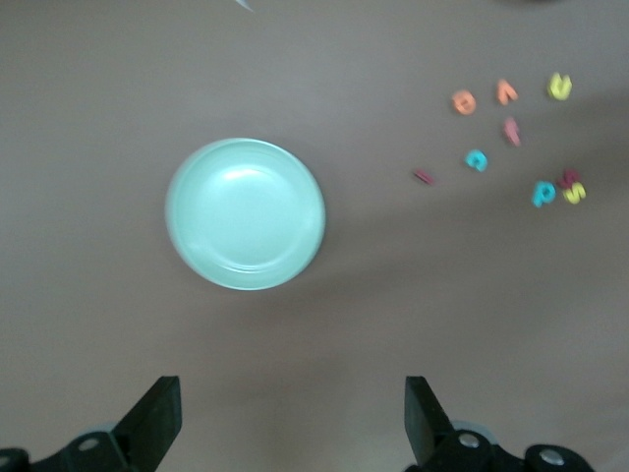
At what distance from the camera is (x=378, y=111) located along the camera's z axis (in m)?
0.496

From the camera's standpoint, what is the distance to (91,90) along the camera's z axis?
477 mm

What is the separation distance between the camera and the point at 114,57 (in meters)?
0.470

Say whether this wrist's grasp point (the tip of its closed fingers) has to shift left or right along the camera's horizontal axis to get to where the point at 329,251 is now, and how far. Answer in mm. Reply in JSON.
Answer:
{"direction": "right", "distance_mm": 27}

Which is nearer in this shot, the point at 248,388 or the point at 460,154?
the point at 460,154

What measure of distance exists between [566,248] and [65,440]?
80.4 cm

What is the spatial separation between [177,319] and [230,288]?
3.56 inches

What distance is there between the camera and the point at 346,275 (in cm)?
54.1

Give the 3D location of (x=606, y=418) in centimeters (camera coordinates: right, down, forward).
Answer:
(46.5, 28.6, 60.8)

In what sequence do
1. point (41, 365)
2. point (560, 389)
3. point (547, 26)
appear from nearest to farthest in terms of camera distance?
1. point (547, 26)
2. point (41, 365)
3. point (560, 389)

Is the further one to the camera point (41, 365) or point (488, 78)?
point (41, 365)

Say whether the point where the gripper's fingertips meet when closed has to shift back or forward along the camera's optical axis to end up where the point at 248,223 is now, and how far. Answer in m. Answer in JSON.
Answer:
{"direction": "forward", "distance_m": 0.351}

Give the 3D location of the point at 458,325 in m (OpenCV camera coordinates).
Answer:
(0.209, 0.127, 0.564)

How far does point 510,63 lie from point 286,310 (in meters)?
0.446

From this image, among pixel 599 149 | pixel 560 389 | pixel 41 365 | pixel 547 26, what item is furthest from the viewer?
pixel 560 389

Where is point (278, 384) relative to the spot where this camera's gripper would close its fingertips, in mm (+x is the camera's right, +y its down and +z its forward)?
(-48, 156, 409)

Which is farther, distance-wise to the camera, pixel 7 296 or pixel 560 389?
pixel 560 389

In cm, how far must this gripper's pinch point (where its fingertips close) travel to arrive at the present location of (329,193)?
37.4

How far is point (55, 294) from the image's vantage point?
531mm

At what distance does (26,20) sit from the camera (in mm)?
459

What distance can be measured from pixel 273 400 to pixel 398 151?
1.339 ft

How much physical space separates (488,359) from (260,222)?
15.76 inches

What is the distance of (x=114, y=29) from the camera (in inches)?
18.27

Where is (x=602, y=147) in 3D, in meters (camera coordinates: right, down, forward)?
(0.391, -0.128, 0.517)

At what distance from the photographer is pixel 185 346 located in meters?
0.555

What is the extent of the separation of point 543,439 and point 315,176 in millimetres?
559

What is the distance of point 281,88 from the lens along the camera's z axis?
48.6cm
